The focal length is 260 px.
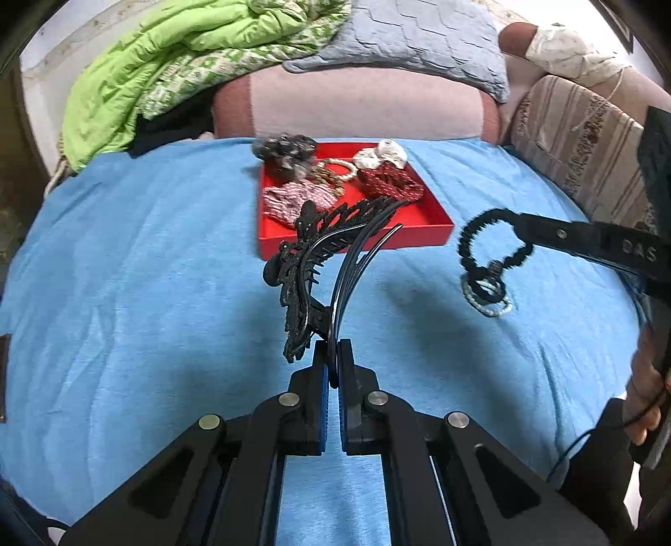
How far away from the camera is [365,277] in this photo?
0.910ft

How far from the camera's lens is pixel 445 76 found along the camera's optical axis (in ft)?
1.593

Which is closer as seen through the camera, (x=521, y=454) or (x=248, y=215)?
(x=521, y=454)

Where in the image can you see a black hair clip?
[319,269]

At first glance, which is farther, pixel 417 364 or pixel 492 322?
pixel 492 322

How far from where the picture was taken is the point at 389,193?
1.070 ft

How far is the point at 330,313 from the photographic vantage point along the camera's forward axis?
11.0 centimetres

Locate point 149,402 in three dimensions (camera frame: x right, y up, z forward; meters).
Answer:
(-0.165, -0.110, 0.169)

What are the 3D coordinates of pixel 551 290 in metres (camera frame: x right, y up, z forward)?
(0.320, -0.014, 0.278)

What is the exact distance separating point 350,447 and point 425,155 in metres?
0.560

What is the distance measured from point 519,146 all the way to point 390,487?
87.3cm

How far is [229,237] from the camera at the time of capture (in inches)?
11.83

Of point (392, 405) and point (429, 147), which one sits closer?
point (392, 405)

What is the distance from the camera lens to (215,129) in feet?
1.677

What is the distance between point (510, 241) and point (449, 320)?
20.7 cm

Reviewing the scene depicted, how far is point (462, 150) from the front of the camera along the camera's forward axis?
1.750 feet

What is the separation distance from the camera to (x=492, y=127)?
0.569m

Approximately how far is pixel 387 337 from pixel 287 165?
0.271 m
